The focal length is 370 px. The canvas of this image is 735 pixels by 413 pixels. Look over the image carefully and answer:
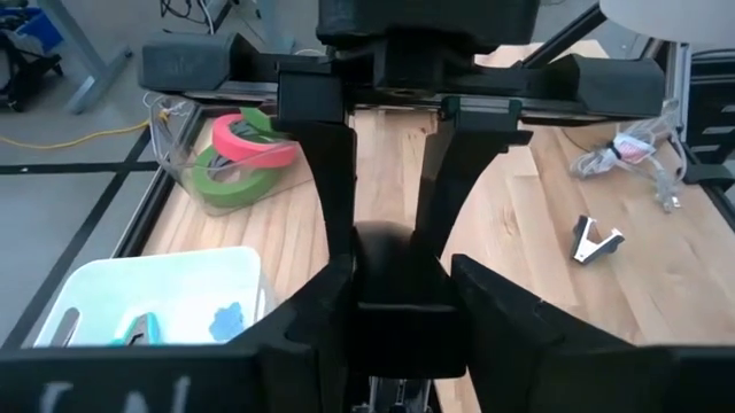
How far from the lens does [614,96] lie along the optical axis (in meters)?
0.123

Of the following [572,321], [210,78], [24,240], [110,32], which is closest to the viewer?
[572,321]

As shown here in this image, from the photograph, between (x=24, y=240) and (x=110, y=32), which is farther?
(x=110, y=32)

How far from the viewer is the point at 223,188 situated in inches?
19.62

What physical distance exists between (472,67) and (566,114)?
0.038 metres

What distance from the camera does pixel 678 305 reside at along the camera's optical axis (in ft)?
1.256

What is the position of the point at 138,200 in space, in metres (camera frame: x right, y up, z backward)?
(-1.082, 0.044, -1.718)

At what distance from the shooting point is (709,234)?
43.1 centimetres

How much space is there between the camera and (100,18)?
301.4cm

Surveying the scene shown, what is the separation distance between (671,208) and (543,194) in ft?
0.491

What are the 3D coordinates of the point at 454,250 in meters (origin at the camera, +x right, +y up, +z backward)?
(0.100, -0.049, -0.444)

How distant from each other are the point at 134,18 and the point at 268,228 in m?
3.445

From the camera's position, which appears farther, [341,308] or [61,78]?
[61,78]

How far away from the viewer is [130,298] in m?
0.408

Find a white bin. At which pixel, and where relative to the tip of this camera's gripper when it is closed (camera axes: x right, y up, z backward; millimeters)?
(149, 291), offset (-255, -73, -300)

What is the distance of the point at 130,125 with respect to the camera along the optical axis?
2.096 metres

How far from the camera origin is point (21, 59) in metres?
2.280

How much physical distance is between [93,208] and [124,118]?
0.692 metres
